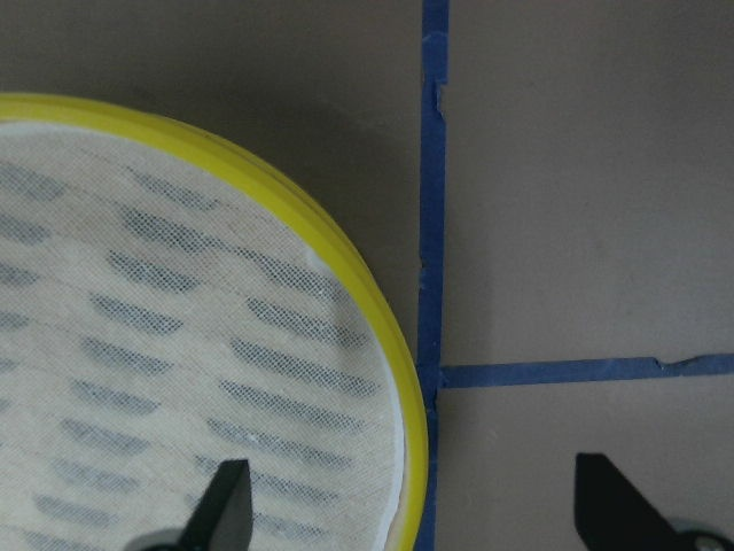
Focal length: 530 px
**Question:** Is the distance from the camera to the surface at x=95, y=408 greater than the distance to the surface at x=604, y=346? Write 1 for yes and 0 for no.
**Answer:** 0

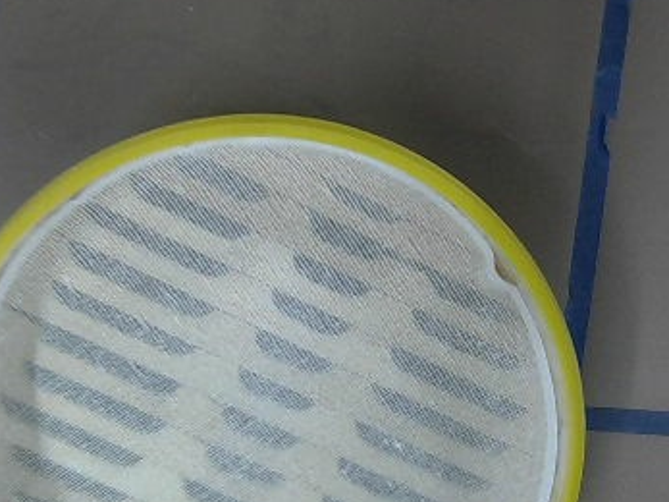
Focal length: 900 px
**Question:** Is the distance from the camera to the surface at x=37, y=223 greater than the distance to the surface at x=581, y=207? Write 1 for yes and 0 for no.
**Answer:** 0

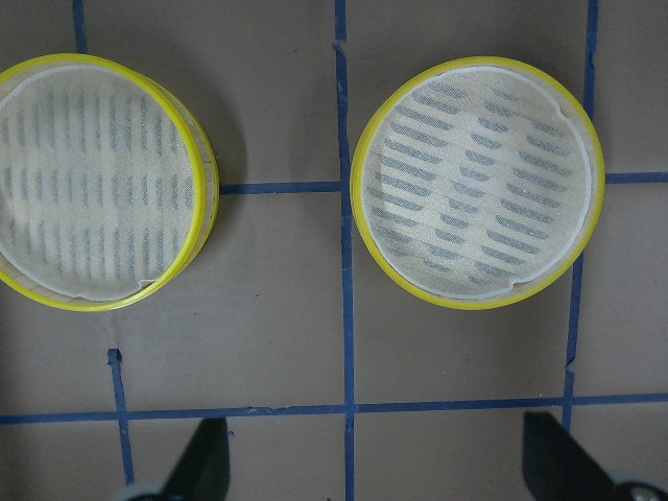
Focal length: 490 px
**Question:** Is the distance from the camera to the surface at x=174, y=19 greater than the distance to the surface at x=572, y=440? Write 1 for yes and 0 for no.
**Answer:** 1

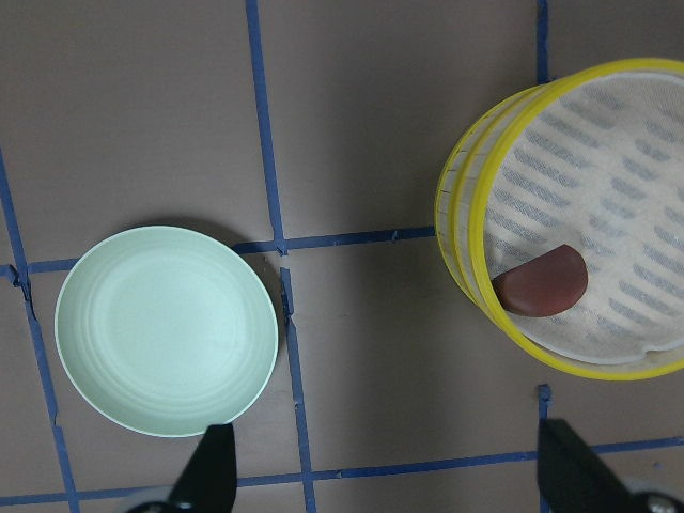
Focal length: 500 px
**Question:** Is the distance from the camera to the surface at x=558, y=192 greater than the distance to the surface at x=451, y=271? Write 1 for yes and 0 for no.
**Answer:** 0

